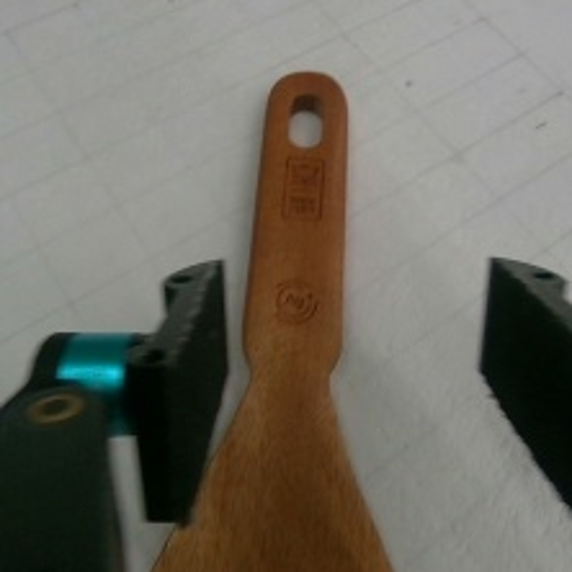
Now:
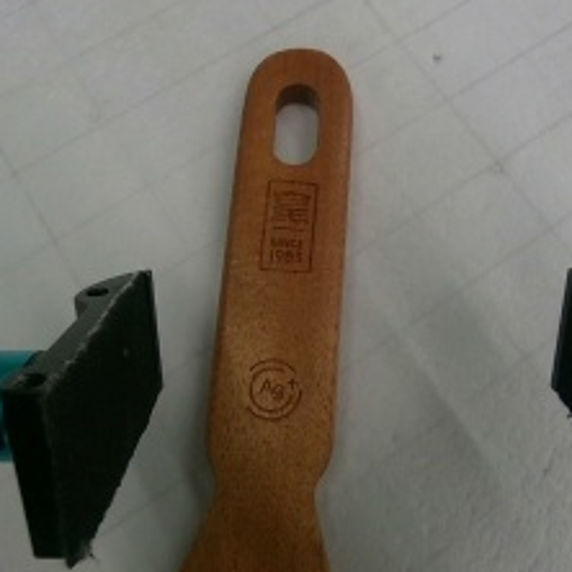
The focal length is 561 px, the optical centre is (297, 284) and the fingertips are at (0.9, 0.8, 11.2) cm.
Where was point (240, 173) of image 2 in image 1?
[266, 153]
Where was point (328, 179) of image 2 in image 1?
[332, 157]
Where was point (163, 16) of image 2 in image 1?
[202, 51]
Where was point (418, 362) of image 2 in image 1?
[404, 293]
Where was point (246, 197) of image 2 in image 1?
[270, 168]
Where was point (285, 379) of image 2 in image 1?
[304, 294]
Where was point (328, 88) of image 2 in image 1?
[329, 97]
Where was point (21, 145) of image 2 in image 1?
[93, 137]
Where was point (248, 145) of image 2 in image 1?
[271, 134]
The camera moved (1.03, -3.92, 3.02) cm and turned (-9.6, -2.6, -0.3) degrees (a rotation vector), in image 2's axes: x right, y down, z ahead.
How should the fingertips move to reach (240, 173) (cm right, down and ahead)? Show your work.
Same point in image 1: (266, 153)
Lens distortion: small
Corrected for the turn = (266, 153) rotated by (9.6, 2.6, 0.3) degrees = (292, 49)
Disparity in y = 49 - 173 = -124 px
Pixels from centre = 49 - 284 = -235 px
Depth = (focal length * move down - pixels from centre * move ahead) / disparity = (561 * (-3.92) - (-235) * 3.02) / (-124) = (-2199.12 - (-709.7)) / (-124) = -1489.42 / (-124) = 12.0 cm
Right of the camera = (x - centre x) * depth / focal length = (240 - 297) * 12.0 / 561 = -1.2 cm
Down from the camera = (y - centre y) * depth / focal length = (173 - 284) * 12.0 / 561 = -2.4 cm
Offset = (right, down, depth) - fingertips = (-1.2, -2.4, 12.0) - (0.9, 0.8, 11.2) = (-2.1, -3.2, 0.8) cm
Would closing now pinch that exact spot? no
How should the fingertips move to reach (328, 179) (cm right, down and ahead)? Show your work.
Same point in image 1: (332, 157)
Lens distortion: small
Corrected for the turn = (332, 157) rotated by (9.6, 2.6, 0.3) degrees = (361, 53)
Disparity in y = 53 - 179 = -126 px
Pixels from centre = 53 - 284 = -231 px
Depth = (focal length * move down - pixels from centre * move ahead) / disparity = (561 * (-3.92) - (-231) * 3.02) / (-126) = (-2199.12 - (-697.62)) / (-126) = -1501.5 / (-126) = 11.9 cm
Right of the camera = (x - centre x) * depth / focal length = (328 - 297) * 11.9 / 561 = 0.7 cm
Down from the camera = (y - centre y) * depth / focal length = (179 - 284) * 11.9 / 561 = -2.2 cm
Offset = (right, down, depth) - fingertips = (0.7, -2.2, 11.9) - (0.9, 0.8, 11.2) = (-0.2, -3.0, 0.7) cm
Would closing now pinch that exact spot? no
